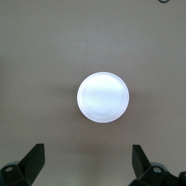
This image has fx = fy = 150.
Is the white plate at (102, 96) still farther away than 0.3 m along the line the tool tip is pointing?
Yes
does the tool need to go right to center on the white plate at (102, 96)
Yes
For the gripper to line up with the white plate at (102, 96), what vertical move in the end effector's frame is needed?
Up 0.003 m
